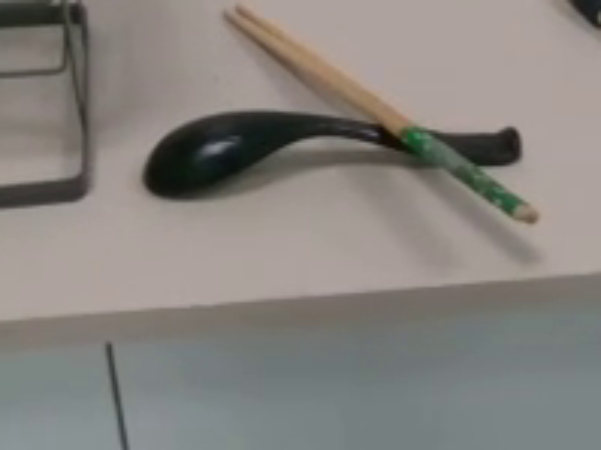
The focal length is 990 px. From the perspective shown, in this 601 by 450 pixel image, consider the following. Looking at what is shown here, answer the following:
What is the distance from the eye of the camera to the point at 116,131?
446 millimetres

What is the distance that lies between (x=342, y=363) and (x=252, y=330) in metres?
0.054

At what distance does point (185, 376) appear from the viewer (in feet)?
1.315

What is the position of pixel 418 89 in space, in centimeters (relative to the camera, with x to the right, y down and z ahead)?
(5.5, -6.5, 47.8)

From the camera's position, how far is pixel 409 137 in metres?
0.408

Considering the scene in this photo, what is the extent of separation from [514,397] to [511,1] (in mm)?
226

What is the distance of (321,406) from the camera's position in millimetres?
427

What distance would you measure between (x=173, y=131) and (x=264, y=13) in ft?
0.473

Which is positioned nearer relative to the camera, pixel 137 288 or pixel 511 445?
pixel 137 288

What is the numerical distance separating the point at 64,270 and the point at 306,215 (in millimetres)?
99

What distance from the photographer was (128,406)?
40.9 cm

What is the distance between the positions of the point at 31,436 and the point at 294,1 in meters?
0.270

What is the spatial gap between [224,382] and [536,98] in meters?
0.202

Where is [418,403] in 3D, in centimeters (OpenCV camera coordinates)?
(5.1, 7.8, 43.7)

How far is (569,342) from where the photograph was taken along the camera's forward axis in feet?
1.381

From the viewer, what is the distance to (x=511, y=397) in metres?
0.443

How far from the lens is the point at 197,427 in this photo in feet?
1.397

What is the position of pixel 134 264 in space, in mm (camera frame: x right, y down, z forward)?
(-65, 15, 382)

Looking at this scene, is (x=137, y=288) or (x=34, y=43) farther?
(x=34, y=43)

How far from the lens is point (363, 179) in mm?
421
